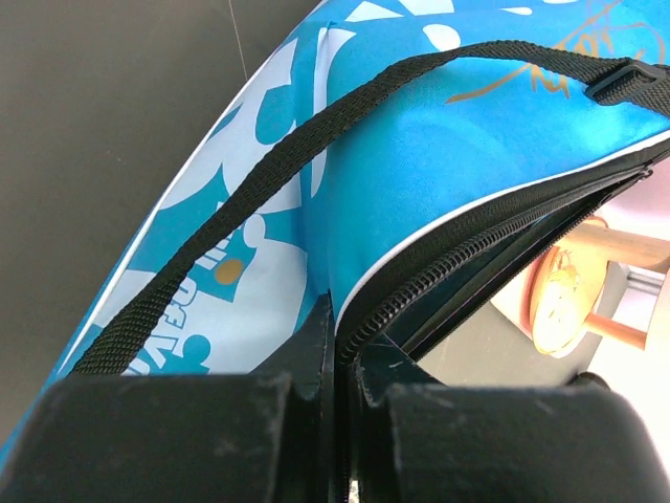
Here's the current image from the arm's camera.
Q: Let me know whether pixel column 104, row 256 is farther from the camera than 54cm.
A. No
B. Yes
A: A
Q: Let me know whether pixel column 537, row 286 is farther from the camera than 30cm.
A. No
B. Yes
A: B
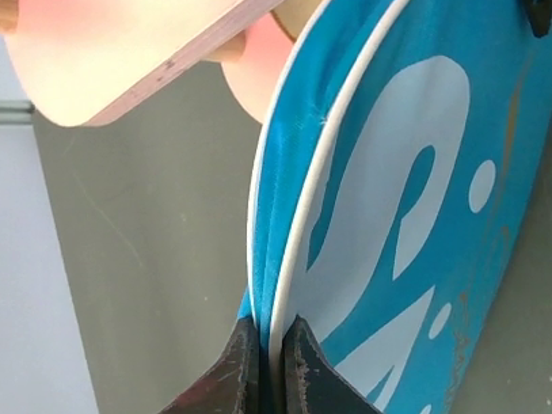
Q: Let me know whether pixel column 318, row 186 is farther from the camera than 20cm.
A. No
B. Yes
A: A
Q: Let me know whether pixel column 267, row 314 is farther from the camera than 7.3cm.
A. No
B. Yes
A: B
